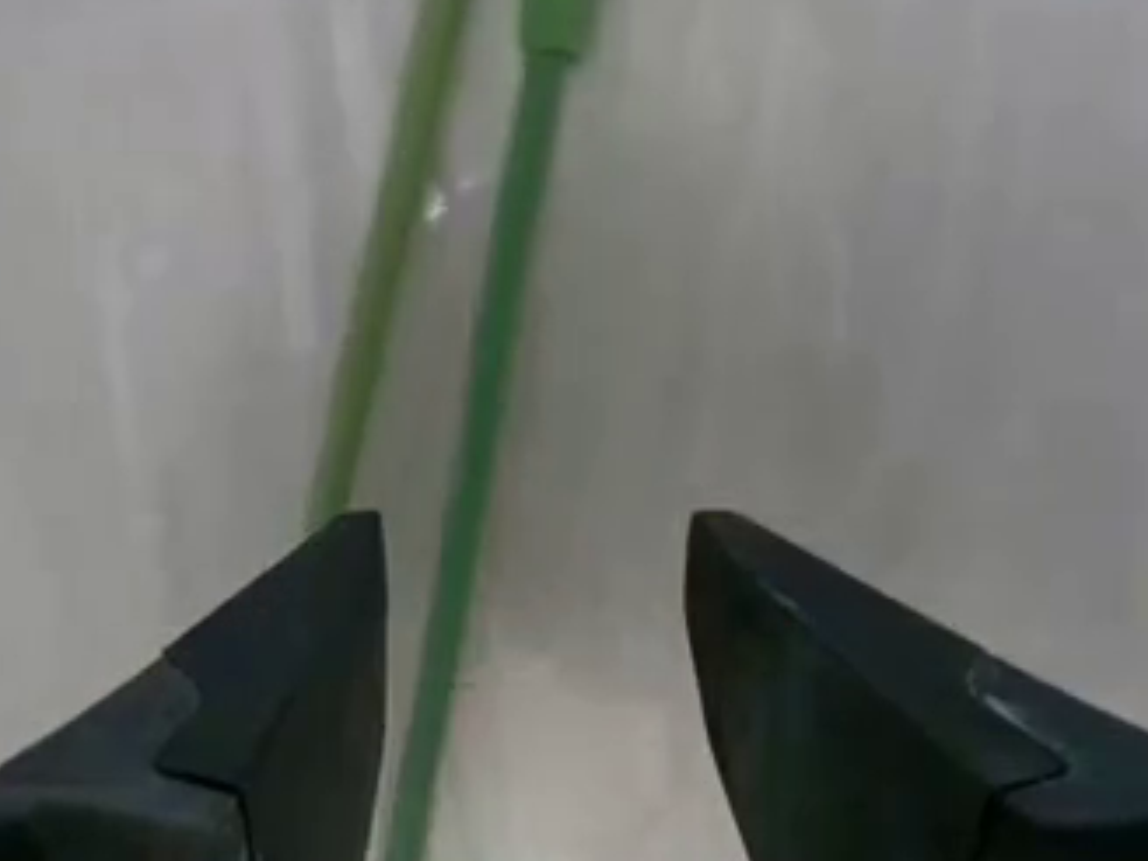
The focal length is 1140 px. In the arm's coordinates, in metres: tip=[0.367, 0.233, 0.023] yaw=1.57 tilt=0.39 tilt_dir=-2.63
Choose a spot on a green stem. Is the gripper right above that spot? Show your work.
Green stem: at (491, 330)
Spot straight below the gripper: (549, 548)
Offset right in the image ≈ -0.006 m
Offset up in the image ≈ 0.023 m
Image right, in the arm's axes = (cos(yaw), sin(yaw)) = (cos(1.57), sin(1.57)) = (0.001, 1.000)
Image up, in the arm's axes = (-sin(yaw), cos(yaw)) = (-1.000, 0.001)
Move = offset right · image right + offset up · image up = -0.006 · (0.001, 1.000) + 0.023 · (-1.000, 0.001) = (-0.023, -0.006) m
Target = tip + move = (0.367, 0.233) + (-0.023, -0.006) = (0.344, 0.227) m
Distance to move = √((-0.023)² + (-0.006)²) = 0.024 m
Lined up (within 0.02 m)? 0.024 ≥ 0.02, so no
